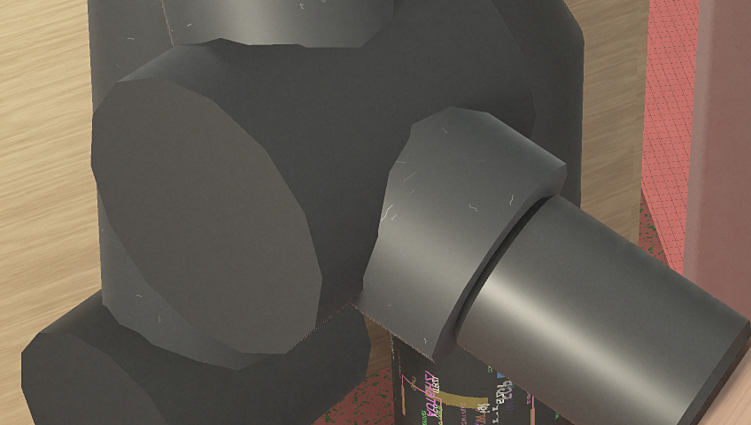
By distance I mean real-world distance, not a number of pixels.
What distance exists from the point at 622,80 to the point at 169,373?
0.363 metres

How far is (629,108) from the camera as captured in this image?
3.404 ft

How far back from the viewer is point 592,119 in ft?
3.374

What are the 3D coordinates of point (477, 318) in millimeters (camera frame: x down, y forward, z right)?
(31, 596, 30)

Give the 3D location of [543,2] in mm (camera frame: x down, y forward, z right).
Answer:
(-86, 832, 69)

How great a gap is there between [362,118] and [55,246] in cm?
34.7

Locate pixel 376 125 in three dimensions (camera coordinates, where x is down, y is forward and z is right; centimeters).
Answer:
(-2.5, 58.9, 0.0)

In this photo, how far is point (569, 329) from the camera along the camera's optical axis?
586mm

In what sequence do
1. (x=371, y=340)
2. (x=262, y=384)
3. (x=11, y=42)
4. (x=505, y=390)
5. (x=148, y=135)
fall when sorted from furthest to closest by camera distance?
(x=371, y=340)
(x=505, y=390)
(x=11, y=42)
(x=262, y=384)
(x=148, y=135)

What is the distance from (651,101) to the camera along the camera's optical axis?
240.4 centimetres

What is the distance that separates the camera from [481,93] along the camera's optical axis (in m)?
0.616

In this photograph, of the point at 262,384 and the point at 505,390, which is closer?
the point at 262,384

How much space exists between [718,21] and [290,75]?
1.077 meters

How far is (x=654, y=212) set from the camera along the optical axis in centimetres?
223.0

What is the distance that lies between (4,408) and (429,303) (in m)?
0.396

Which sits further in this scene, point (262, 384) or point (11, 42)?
point (11, 42)

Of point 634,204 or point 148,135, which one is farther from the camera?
point 634,204

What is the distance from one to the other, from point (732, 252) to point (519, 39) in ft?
2.793

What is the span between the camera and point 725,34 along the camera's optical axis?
159.2 cm

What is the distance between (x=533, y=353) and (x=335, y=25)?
0.112 meters

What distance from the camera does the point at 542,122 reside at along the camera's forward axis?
0.842m

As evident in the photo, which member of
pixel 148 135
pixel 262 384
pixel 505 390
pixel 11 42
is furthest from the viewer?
pixel 505 390

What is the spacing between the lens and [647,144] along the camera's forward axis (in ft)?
7.653
